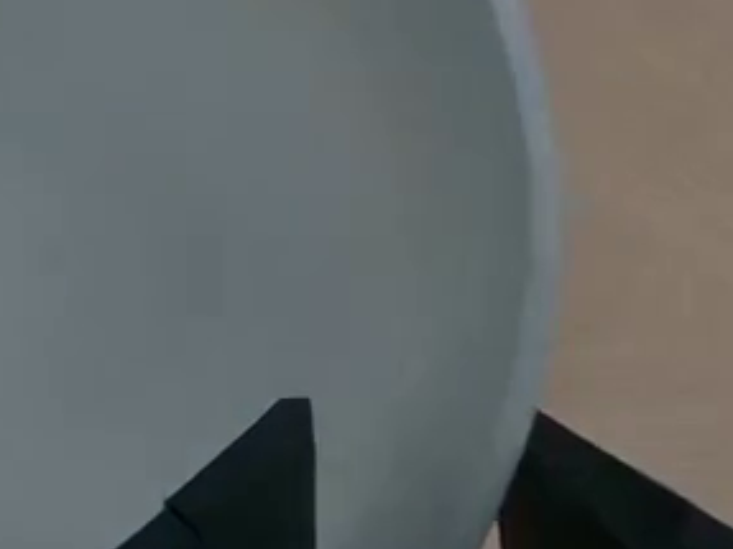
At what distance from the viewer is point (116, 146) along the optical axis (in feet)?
0.524

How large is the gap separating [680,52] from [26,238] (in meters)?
0.134

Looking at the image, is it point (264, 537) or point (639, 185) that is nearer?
point (264, 537)

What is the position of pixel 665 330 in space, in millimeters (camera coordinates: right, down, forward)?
(59, 11, 170)

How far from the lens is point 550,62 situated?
165 millimetres

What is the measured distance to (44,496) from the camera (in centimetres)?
16.2

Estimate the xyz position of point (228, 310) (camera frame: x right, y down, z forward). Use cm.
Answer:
(-2.7, 0.7, 16.0)

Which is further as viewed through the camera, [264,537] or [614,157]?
[614,157]

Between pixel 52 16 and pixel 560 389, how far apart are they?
0.403 ft

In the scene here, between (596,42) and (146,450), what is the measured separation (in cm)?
11.9

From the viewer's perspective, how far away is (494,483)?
0.095 m

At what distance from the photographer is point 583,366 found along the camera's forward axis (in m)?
0.169

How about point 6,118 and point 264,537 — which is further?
point 6,118

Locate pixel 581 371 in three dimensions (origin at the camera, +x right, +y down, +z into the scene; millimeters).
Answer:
(43, 19, 169)

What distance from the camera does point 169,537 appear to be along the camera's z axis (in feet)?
0.221

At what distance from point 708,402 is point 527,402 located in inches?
3.50

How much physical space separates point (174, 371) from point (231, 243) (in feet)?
0.091

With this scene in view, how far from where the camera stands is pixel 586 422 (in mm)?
170

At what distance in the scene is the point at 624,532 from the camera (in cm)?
6.8

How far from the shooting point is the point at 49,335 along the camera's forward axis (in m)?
0.162

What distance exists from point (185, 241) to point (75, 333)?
0.095ft
